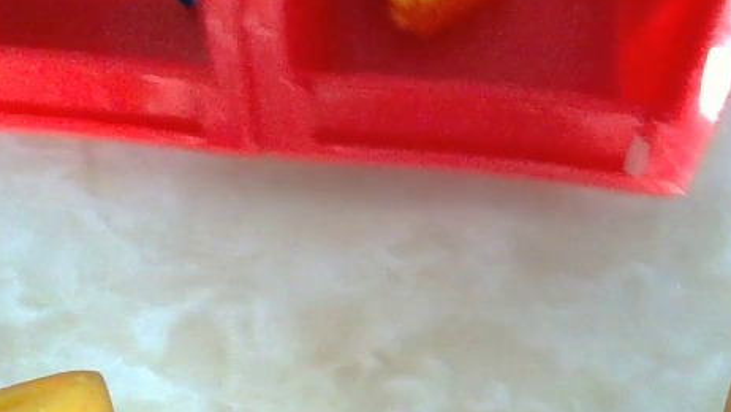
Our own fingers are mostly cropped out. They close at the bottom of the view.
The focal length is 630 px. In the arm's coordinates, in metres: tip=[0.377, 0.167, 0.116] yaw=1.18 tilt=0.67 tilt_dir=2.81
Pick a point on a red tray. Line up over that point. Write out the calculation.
Red tray: pixel (594, 75)
Where the gripper would land: (434, 351)
Offset right in the picture ≈ 0.055 m
Offset up in the picture ≈ 0.090 m
Picture right, in the arm's axes = (cos(yaw), sin(yaw)) = (cos(1.18), sin(1.18)) = (0.381, 0.925)
Picture up, in the arm's axes = (-sin(yaw), cos(yaw)) = (-0.925, 0.381)
Move = offset right × picture right + offset up × picture up = 0.055 × (0.381, 0.925) + 0.090 × (-0.925, 0.381) = (-0.062, 0.085) m
New position = tip + move = (0.377, 0.167) + (-0.062, 0.085) = (0.315, 0.252) m
Distance to move = √((-0.062)² + 0.085²) = 0.105 m
Lined up already (within 0.02 m)? 0.105 ≥ 0.02, so no
